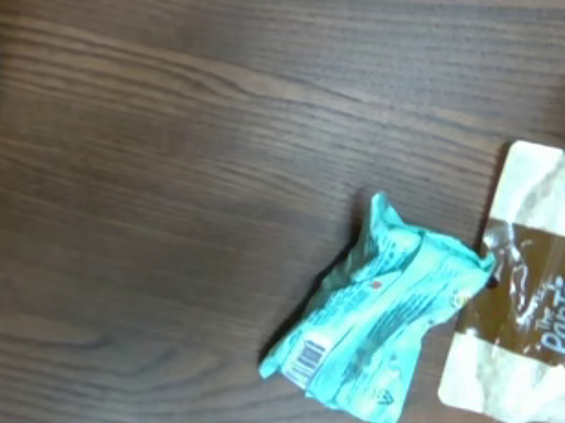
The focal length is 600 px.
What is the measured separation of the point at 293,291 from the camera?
0.342m

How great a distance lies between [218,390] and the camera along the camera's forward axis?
348mm

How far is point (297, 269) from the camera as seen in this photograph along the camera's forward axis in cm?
34.0

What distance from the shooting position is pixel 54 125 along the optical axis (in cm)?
32.3

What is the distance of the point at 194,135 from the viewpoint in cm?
32.7

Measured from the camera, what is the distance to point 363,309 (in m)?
0.319

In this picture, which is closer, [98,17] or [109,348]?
[98,17]

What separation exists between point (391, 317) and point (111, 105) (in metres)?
0.189

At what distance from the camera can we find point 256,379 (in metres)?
0.348

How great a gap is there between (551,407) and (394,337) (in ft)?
0.364

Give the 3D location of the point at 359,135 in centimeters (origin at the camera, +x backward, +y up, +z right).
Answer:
(-33.2, 4.2, 4.2)

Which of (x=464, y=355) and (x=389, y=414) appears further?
(x=464, y=355)

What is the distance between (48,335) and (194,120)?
149 millimetres

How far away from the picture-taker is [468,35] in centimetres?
32.7

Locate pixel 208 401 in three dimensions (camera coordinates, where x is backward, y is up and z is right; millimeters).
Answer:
(-349, -111, -43)

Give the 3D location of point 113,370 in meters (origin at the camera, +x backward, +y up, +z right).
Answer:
(-0.343, -0.092, -0.098)

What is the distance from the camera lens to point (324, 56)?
1.066 feet

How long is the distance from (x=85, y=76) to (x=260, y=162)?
0.106 meters

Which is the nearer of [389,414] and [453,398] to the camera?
[389,414]

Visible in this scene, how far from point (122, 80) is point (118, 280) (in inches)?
4.40

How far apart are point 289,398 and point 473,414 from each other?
0.109m
